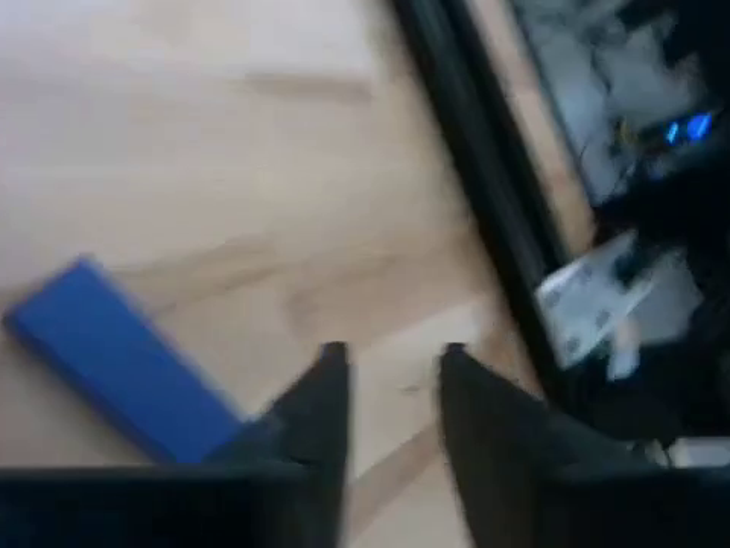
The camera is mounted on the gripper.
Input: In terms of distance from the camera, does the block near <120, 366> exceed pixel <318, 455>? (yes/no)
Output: yes
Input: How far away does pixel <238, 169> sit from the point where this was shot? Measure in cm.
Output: 19.7 cm
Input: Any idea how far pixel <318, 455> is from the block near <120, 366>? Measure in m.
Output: 0.096 m
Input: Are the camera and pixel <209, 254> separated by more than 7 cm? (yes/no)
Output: yes
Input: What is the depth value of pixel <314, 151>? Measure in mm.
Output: 229 mm
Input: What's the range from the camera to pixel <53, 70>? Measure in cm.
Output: 15.8 cm
